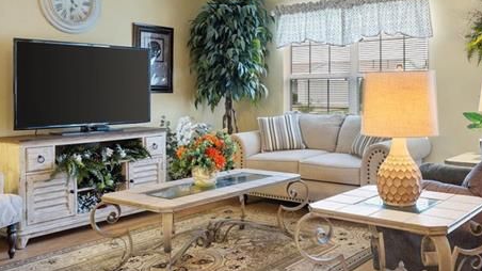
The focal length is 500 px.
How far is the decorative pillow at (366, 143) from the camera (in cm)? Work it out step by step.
Edge pixels: (354, 141), (388, 147)
Real size ≈ 34.5 cm
Size in pixels = sqrt((388 - 354)^2 + (147 - 141)^2) = 35 px
Distance from the camera = focal length * real size / size in pixels = 500 * 34.5 / 35 = 492.9 cm
